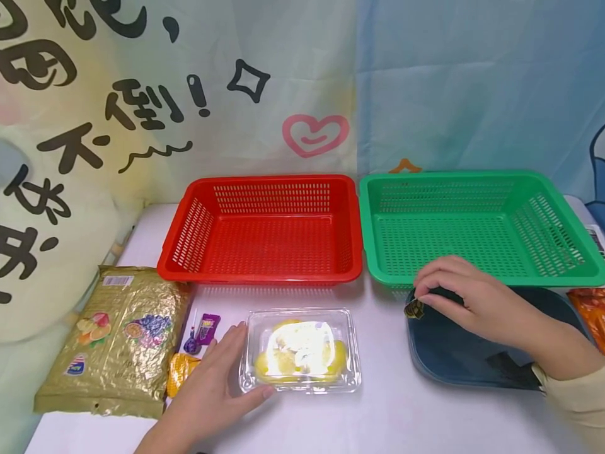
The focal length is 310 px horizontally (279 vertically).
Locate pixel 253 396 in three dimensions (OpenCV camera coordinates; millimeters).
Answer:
(-65, 249, 407)

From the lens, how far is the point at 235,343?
45.7cm

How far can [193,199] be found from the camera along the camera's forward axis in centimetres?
63.3

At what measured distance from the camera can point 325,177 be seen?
635mm

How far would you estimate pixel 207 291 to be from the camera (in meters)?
0.597

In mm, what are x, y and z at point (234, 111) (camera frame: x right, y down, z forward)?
(-120, -228, 546)

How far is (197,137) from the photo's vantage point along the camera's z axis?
1.901ft

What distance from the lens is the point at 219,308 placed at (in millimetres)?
572

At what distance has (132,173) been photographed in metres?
0.657

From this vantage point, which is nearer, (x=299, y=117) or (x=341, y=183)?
(x=299, y=117)

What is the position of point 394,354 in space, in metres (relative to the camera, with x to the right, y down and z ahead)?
(0.146, 0.225, 0.498)

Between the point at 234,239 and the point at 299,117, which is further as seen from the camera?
the point at 234,239

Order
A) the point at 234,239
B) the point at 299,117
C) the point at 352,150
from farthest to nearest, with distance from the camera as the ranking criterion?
the point at 234,239 > the point at 352,150 > the point at 299,117

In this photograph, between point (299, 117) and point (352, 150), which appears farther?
point (352, 150)

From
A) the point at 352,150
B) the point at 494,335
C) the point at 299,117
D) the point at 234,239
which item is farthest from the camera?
the point at 234,239

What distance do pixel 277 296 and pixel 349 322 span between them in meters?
0.162

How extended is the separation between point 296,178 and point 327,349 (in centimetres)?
36.8

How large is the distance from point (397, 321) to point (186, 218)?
44.3 cm

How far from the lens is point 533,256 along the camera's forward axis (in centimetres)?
58.3

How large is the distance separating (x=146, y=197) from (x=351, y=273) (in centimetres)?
53.4

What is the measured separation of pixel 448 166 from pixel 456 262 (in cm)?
31.7

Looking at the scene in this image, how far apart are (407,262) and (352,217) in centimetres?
15.2

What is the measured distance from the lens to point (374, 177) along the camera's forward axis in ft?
2.056
